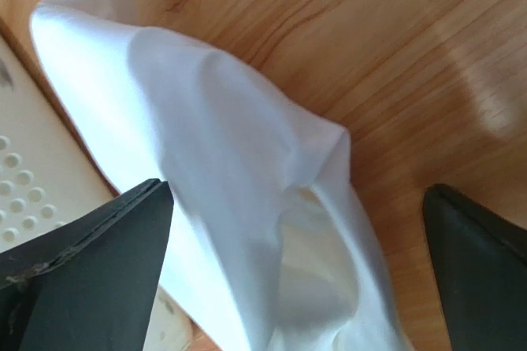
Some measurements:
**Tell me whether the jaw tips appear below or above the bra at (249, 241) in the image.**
above

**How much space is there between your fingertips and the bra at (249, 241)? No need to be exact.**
2 cm

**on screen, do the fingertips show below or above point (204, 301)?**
above

